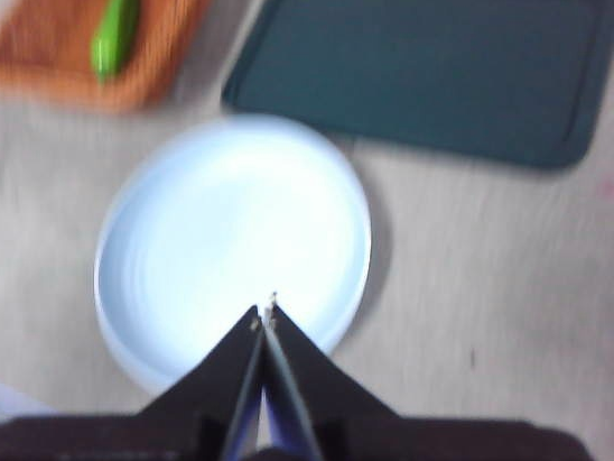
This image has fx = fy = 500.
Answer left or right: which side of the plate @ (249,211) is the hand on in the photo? right
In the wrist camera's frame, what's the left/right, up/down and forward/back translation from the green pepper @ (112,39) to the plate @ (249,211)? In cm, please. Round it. right 12, down 15, back 7
